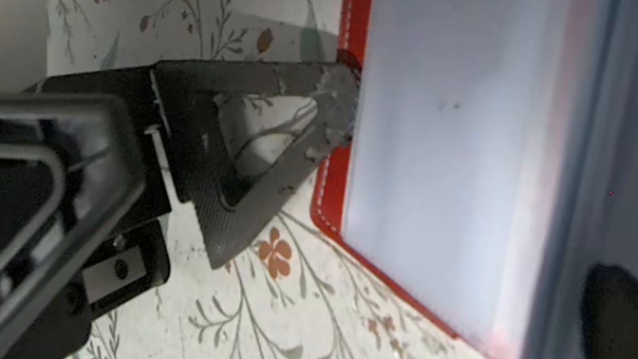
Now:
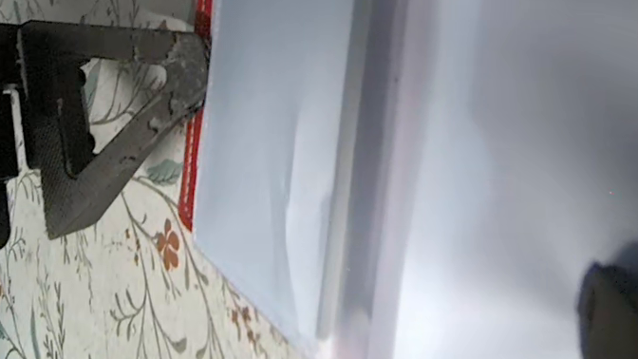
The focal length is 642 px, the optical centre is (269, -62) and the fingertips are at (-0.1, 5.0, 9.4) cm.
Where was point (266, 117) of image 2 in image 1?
[437, 142]
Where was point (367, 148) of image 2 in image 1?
[568, 173]
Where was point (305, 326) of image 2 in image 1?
[492, 336]
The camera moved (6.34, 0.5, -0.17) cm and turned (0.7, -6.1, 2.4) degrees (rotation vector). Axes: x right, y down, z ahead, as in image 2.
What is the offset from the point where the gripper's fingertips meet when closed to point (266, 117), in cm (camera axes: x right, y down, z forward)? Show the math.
Match in image 1: (437, 142)
Lens distortion: small
Without the rotation = (437, 142) rotated by (-0.7, 6.1, -2.4) degrees = (522, 149)
Shift in x = 522 − 266 = 256 px
Pixels from centre = 522 − 269 = 253 px
Depth = (focal length × move right − pixels from centre × move ahead) ÷ shift = (642 × 6.34 − 253 × (-0.17)) ÷ 256 = (4070.28 − (-43.01)) ÷ 256 = 4113.29 ÷ 256 = 16.1 cm
Right of the camera ≈ -0.1 cm
Down from the camera ≈ 4.2 cm
Offset = (right, down, depth) − fingertips = (-0.1, 4.2, 16.1) − (-0.1, 5.0, 9.4) = (0.0, -0.8, 6.7) cm
Between the fingers? no
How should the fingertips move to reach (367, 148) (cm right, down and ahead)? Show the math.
Match in image 1: (568, 173)
Lens distortion: small
Without the rotation = (568, 173) rotated by (-0.7, 6.1, -2.4) degrees = (668, 181)
Shift in x = 668 − 367 = 301 px
Pixels from centre = 668 − 269 = 399 px
Depth = (focal length × move right − pixels from centre × move ahead) ÷ shift = (642 × 6.34 − 399 × (-0.17)) ÷ 301 = (4070.28 − (-67.83)) ÷ 301 = 4138.11 ÷ 301 = 13.7 cm
Right of the camera ≈ 2.1 cm
Down from the camera ≈ 4.2 cm
Offset = (right, down, depth) − fingertips = (2.1, 4.2, 13.7) − (-0.1, 5.0, 9.4) = (2.2, -0.8, 4.3) cm
Between the fingers? no
